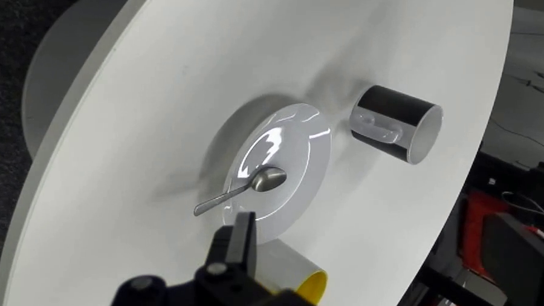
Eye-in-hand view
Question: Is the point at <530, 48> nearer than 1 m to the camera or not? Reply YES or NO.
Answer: NO

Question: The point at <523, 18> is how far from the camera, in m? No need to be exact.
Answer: It's about 2.29 m away.

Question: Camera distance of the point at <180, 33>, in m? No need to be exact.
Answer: Somewhere near 0.35 m.

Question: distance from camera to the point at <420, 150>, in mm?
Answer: Estimated at 579 mm.

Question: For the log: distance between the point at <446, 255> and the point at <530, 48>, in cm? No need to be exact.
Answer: 271 cm or so.

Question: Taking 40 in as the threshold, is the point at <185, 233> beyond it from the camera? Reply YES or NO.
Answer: NO

